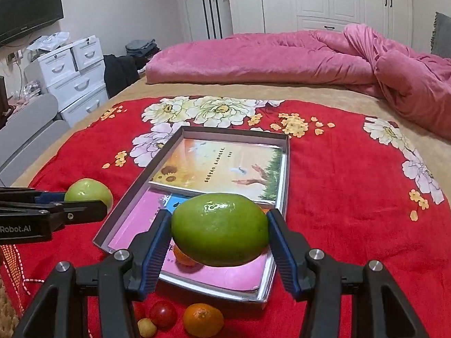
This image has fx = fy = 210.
- If this photo were cropped to just its left half, would most of the silver tray at x=114, y=221 survive the crop?
- Yes
- With scissors working down from the picture's top, which of the glossy green fruit at x=219, y=229 or the orange at x=202, y=319 do they reach first?
- The glossy green fruit
- Dragging both straight at the camera, does the orange at x=202, y=319 reach it before the glossy green fruit at x=219, y=229?
- No
- Would the glossy green fruit at x=219, y=229 have a bigger row number than the orange at x=202, y=319 in an image array where row 0 is the top?
- No
